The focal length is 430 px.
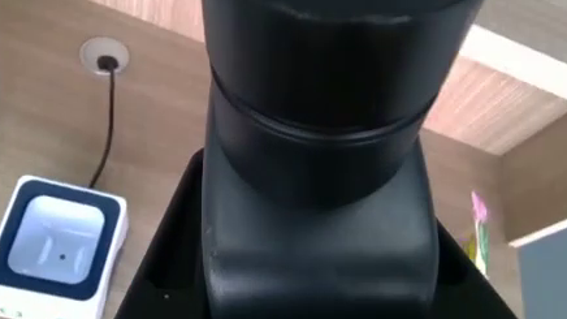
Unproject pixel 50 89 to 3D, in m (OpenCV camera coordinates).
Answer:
(-0.264, -0.080, 0.462)

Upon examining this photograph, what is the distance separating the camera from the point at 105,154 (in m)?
0.45

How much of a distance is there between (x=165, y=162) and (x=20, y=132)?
15.6cm

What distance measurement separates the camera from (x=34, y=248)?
0.34 meters

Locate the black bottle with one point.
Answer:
[323,143]

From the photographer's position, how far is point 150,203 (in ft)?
1.47

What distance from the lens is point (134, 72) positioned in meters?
0.51

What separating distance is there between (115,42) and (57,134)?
14.5 cm

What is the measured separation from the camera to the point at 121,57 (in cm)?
51.2

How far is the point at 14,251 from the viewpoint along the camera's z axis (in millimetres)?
327

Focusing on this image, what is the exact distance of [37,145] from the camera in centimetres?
42.8

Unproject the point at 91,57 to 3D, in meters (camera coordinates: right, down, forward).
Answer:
(-0.232, -0.123, 0.498)

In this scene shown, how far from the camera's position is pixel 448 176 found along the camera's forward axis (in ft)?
1.98

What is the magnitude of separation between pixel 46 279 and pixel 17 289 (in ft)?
0.07

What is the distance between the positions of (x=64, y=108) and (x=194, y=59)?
0.568 ft
